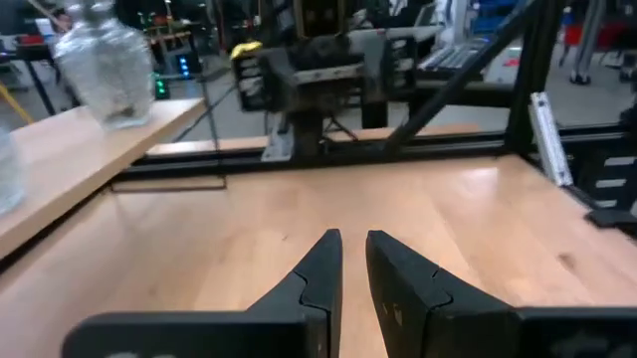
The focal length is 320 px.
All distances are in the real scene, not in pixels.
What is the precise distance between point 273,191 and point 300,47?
0.242 m

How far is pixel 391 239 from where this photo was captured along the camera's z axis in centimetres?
9.5

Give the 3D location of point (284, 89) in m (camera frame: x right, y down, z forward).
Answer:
(-0.034, -0.085, 0.298)

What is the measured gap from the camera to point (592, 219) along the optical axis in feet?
1.232

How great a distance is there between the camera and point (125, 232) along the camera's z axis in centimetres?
43.0

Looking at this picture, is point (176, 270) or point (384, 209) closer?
point (176, 270)

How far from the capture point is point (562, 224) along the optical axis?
37.7 cm

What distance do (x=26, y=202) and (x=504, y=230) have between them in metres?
0.442

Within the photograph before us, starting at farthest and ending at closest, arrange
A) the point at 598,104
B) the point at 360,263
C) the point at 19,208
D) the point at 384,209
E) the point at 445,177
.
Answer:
the point at 598,104 > the point at 445,177 > the point at 384,209 > the point at 360,263 > the point at 19,208

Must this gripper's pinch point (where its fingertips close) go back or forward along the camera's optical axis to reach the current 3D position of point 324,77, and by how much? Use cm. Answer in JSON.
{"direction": "forward", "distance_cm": 20.6}

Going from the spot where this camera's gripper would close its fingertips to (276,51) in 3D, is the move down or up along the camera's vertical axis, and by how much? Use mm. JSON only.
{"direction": "up", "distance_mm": 141}

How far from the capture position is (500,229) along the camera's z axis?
377mm

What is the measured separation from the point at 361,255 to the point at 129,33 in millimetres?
346

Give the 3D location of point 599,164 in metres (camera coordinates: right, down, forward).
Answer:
(0.475, -0.030, 0.543)

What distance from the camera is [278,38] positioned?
32.3cm

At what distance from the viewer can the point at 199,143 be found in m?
0.677

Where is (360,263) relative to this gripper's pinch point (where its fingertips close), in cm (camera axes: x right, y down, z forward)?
(3.2, 6.8, 23.6)

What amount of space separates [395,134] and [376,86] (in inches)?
9.63

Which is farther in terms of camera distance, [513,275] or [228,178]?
[228,178]

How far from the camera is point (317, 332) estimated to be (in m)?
0.044

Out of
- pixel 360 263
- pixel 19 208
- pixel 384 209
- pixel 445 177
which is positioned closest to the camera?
pixel 19 208

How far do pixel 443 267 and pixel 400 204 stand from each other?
123mm

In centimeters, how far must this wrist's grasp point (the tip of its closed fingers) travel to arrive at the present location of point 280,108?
22.5

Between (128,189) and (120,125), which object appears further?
(128,189)

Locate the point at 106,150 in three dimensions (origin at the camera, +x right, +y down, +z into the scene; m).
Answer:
(-0.194, -0.028, 0.288)

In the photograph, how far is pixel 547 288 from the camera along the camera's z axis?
0.295 metres

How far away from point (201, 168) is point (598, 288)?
1.789 feet
